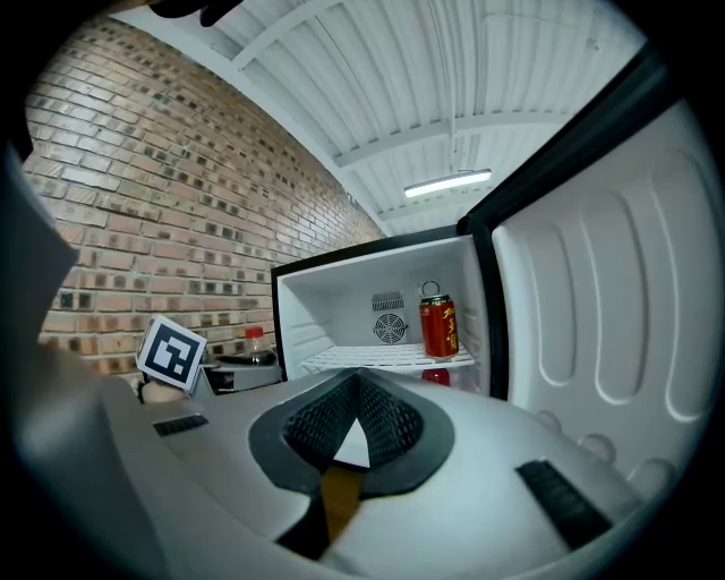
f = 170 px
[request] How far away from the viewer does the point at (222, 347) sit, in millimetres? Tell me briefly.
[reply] From the lens, the point at (222, 347) is about 527 millimetres away.
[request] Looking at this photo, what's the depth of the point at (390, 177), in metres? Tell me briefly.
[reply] In this image, the depth of the point at (390, 177) is roughly 2.085 metres.
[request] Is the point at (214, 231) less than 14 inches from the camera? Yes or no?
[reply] No
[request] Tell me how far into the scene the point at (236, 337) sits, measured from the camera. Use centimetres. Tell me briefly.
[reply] The estimated depth of the point at (236, 337) from the camera is 58.8 centimetres.
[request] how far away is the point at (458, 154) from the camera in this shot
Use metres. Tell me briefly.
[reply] The distance between the lens and the point at (458, 154) is 1.614 metres.
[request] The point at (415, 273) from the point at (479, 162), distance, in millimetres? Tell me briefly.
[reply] The point at (415, 273) and the point at (479, 162) sit about 2482 millimetres from each other.
